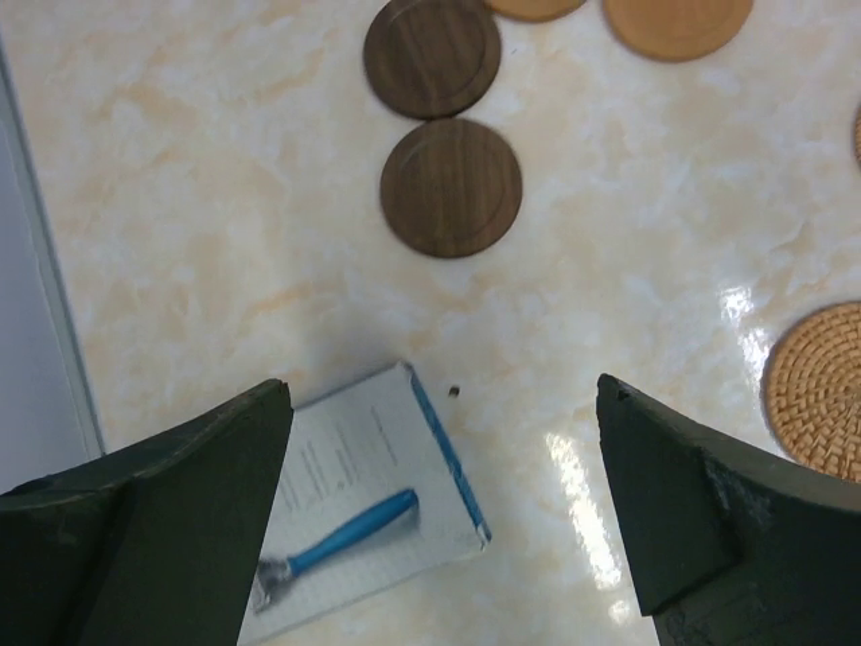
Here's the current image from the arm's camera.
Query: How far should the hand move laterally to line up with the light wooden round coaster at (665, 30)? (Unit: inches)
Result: 5.4 right
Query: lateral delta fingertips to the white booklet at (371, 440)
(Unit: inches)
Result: 1.5 left
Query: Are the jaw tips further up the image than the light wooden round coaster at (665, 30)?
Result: no
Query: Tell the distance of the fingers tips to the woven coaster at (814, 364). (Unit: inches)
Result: 10.2
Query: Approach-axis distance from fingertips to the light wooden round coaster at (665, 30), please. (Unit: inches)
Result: 10.3
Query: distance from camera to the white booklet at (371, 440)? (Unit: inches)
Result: 11.7
